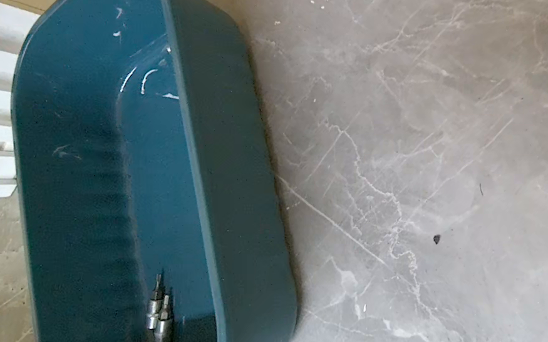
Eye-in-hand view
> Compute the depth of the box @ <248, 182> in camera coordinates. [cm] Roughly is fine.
Around 25 cm
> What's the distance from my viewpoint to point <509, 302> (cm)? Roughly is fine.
Around 18 cm
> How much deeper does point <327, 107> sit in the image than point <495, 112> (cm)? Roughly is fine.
Around 7 cm
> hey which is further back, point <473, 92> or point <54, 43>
Point <54, 43>
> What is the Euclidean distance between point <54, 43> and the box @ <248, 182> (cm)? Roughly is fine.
Around 17 cm
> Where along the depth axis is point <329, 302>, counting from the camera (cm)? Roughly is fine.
Around 25 cm
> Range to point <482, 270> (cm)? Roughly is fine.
Around 19 cm
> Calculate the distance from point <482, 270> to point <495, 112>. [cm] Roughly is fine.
Around 7 cm
